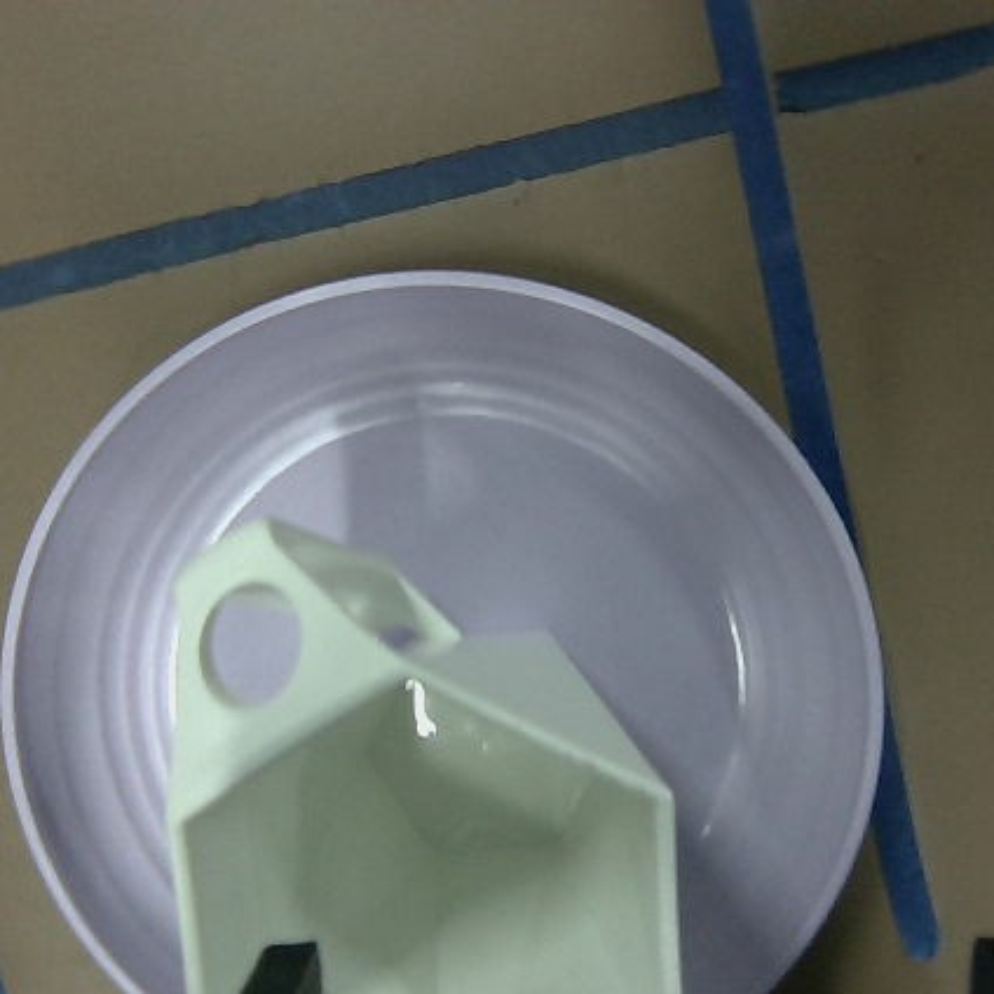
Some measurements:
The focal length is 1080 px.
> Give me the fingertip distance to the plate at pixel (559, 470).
approx. 12.7 centimeters
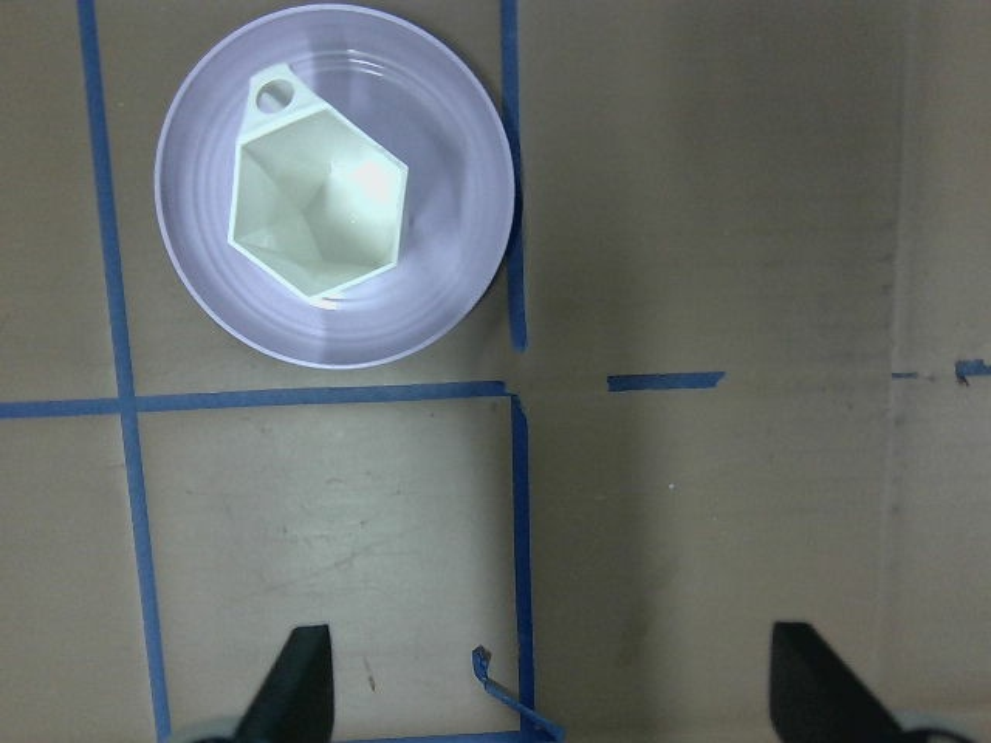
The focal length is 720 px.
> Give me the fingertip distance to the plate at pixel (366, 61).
approx. 35.3 centimeters
